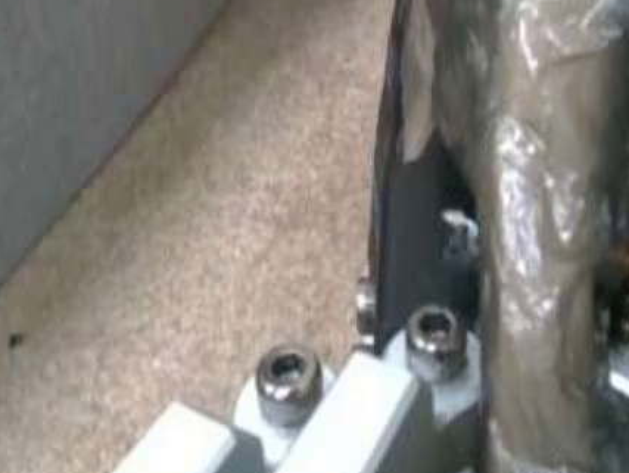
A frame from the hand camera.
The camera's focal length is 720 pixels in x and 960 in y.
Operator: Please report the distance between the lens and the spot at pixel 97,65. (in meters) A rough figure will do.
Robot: 0.53 meters
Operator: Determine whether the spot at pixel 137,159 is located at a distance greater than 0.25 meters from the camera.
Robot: yep
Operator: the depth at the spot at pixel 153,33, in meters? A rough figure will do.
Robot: 0.58 meters
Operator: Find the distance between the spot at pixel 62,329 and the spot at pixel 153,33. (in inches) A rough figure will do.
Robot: 7 inches
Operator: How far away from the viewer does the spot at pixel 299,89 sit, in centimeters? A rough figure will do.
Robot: 62 centimeters
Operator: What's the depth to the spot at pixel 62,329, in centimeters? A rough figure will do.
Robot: 52 centimeters
